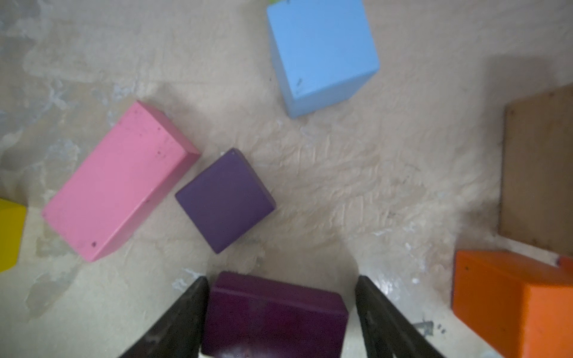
The real width of the purple cube is roughly 3.2 cm.
The segment joining the table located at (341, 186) and the purple cube located at (224, 200) has a length of 5.5 cm.
The estimated depth of the purple cube from the camera is 8.4 cm.
The actual distance between the purple brick located at (273, 312) and the pink bar located at (118, 182) is close to 8.1 cm.
